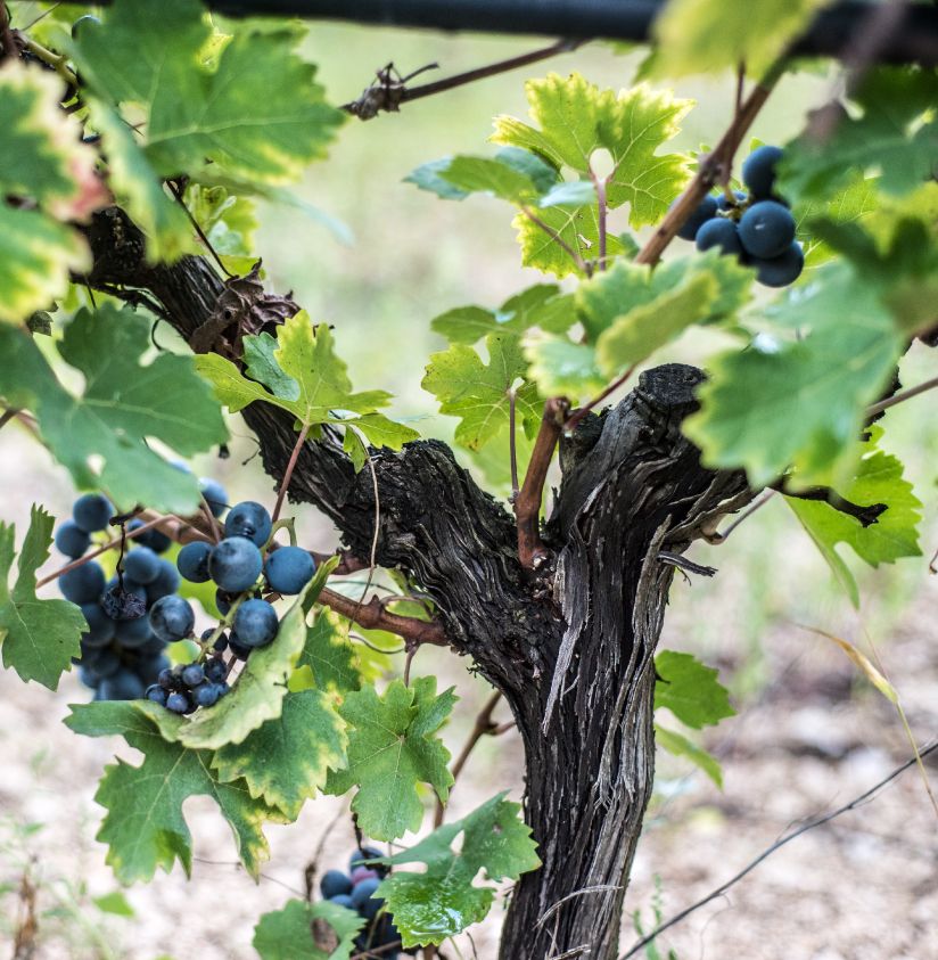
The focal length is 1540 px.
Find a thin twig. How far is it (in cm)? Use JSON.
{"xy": [535, 483], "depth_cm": 45.1}
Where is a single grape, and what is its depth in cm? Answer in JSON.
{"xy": [766, 229], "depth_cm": 39.6}
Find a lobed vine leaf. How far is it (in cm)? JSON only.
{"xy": [163, 792], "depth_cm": 44.0}
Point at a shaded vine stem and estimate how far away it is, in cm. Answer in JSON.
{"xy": [470, 745], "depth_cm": 54.7}
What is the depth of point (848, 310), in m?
0.337
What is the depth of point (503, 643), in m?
0.473
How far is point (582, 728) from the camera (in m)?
0.459
